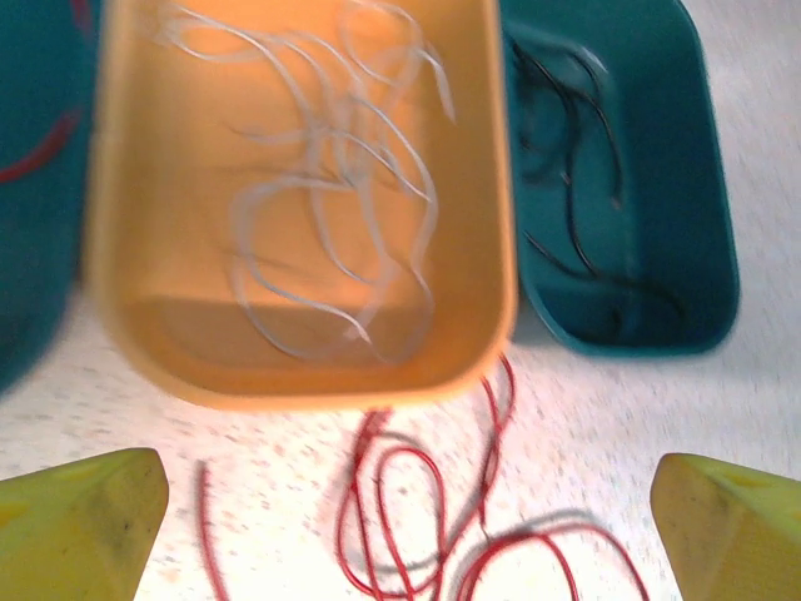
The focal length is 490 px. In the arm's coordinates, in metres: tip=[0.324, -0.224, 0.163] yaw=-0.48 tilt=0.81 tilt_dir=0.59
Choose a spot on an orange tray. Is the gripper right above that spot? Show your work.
Orange tray: at (170, 165)
Where the gripper would land: (263, 436)
Gap right in the picture ~ -0.051 m
Gap up in the picture ~ 0.122 m
Picture right, in the arm's axes = (cos(yaw), sin(yaw)) = (cos(-0.48), sin(-0.48)) = (0.887, -0.462)
Picture up, in the arm's axes = (-sin(yaw), cos(yaw)) = (0.462, 0.887)
Move = gap right * picture right + gap up * picture up = -0.051 * (0.887, -0.462) + 0.122 * (0.462, 0.887) = (0.011, 0.132) m
Goal = tip + move = (0.324, -0.224) + (0.011, 0.132) = (0.335, -0.092) m
Distance to move = sqrt(0.011**2 + 0.132**2) = 0.132 m
Lined up (within 0.02 m)? 0.132 >= 0.02, so no
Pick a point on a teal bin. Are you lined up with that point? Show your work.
Teal bin: at (618, 172)
Where the gripper would land: (263, 436)
Gap right in the picture ~ 0.233 m
Gap up in the picture ~ 0.178 m
Picture right, in the arm's axes = (cos(yaw), sin(yaw)) = (cos(-0.48), sin(-0.48)) = (0.887, -0.462)
Picture up, in the arm's axes = (-sin(yaw), cos(yaw)) = (0.462, 0.887)
Move = gap right * picture right + gap up * picture up = 0.233 * (0.887, -0.462) + 0.178 * (0.462, 0.887) = (0.289, 0.050) m
Goal = tip + move = (0.324, -0.224) + (0.289, 0.050) = (0.613, -0.174) m
Distance to move = sqrt(0.289**2 + 0.050**2) = 0.293 m
Lined up (within 0.02 m)? 0.293 >= 0.02, so no
